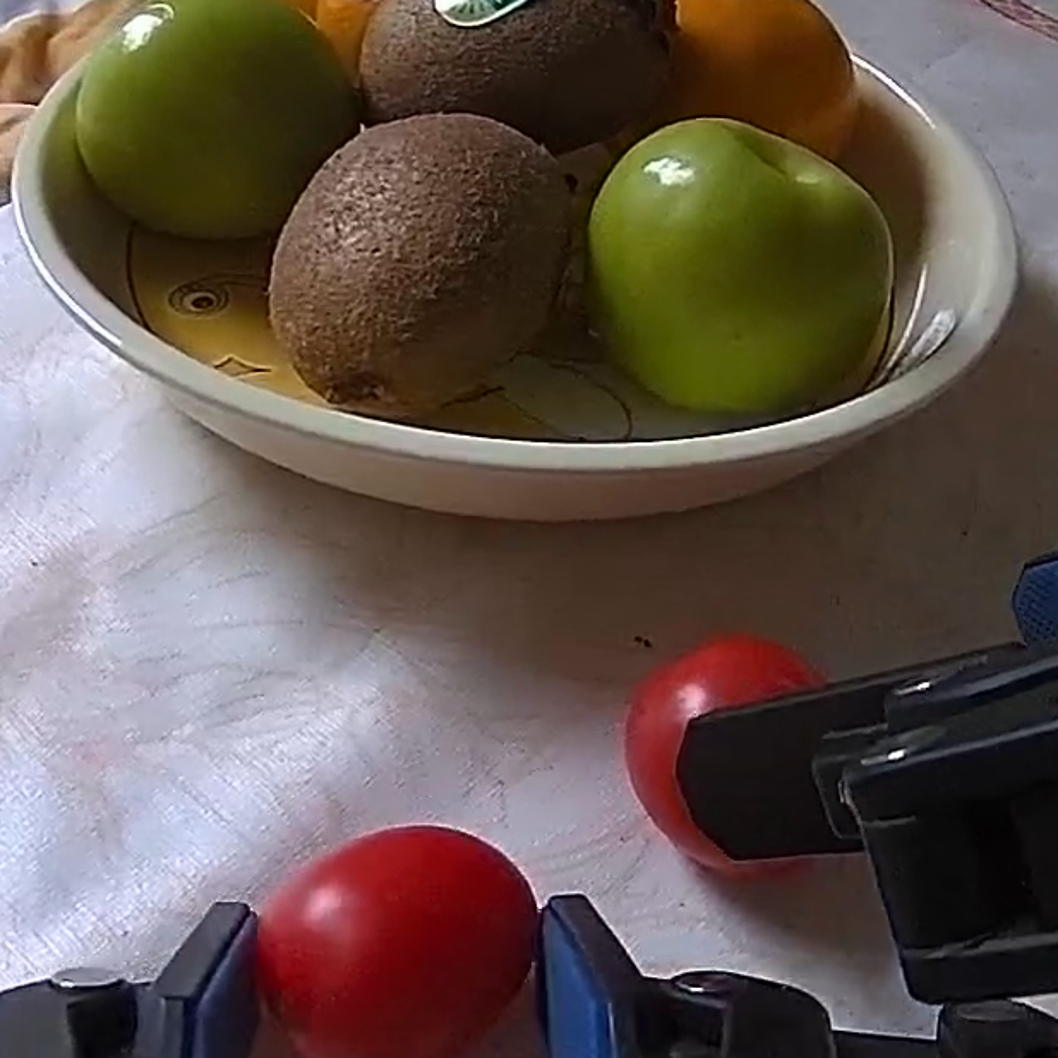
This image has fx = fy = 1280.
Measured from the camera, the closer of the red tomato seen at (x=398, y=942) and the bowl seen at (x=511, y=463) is the red tomato.
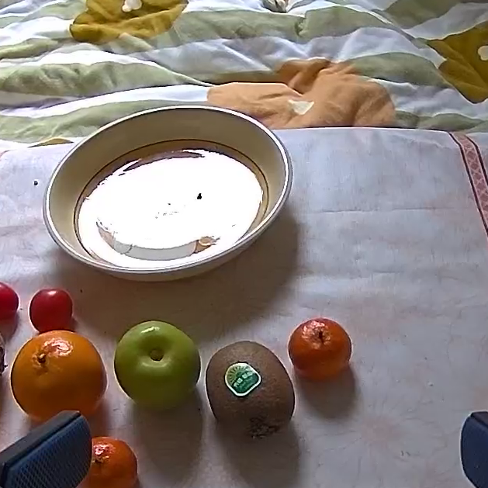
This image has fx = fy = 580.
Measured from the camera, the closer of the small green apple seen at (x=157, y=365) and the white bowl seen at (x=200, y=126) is the small green apple.
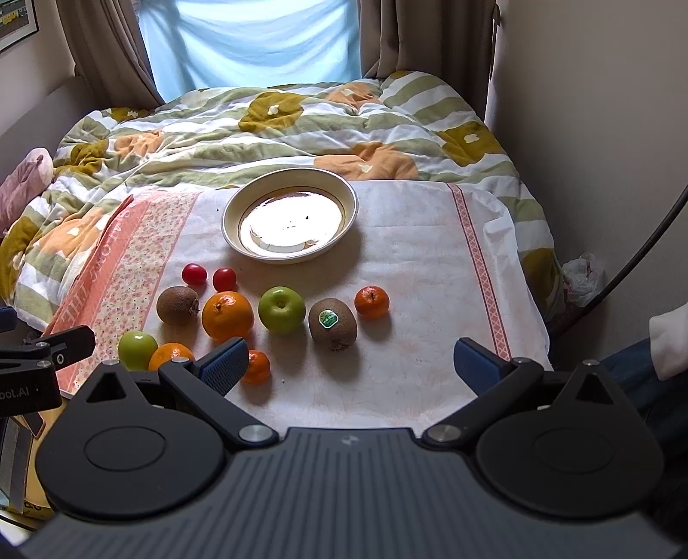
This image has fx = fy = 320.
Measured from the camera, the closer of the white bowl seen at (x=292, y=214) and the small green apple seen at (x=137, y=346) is the small green apple.
